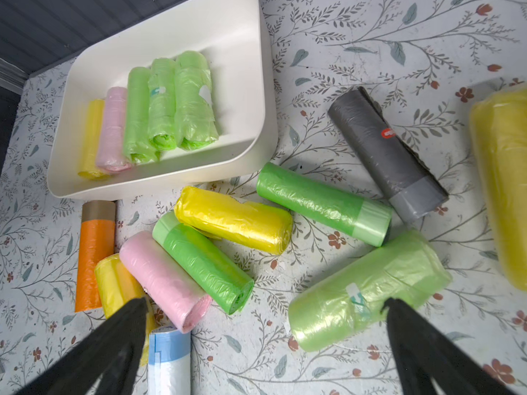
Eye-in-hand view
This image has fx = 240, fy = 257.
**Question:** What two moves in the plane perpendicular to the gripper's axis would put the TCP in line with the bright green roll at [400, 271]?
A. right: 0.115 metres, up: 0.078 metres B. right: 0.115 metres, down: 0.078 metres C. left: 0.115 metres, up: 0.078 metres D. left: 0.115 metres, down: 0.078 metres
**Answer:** B. right: 0.115 metres, down: 0.078 metres

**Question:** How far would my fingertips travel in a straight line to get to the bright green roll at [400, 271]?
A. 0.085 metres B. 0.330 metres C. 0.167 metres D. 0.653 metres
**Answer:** C. 0.167 metres

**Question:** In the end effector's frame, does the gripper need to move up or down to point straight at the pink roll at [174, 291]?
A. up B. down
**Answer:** B. down

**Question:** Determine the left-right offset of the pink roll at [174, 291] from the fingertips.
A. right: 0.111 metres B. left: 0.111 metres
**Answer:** B. left: 0.111 metres

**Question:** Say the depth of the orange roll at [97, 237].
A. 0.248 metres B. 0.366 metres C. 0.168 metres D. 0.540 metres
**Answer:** B. 0.366 metres

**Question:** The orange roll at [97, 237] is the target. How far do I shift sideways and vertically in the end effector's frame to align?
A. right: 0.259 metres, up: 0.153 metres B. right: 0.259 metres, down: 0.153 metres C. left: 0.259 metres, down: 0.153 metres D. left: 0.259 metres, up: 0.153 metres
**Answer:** C. left: 0.259 metres, down: 0.153 metres

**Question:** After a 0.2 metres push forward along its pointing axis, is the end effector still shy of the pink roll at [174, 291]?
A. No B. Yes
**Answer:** A. No

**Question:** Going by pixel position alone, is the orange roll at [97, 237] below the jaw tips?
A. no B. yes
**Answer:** A. no

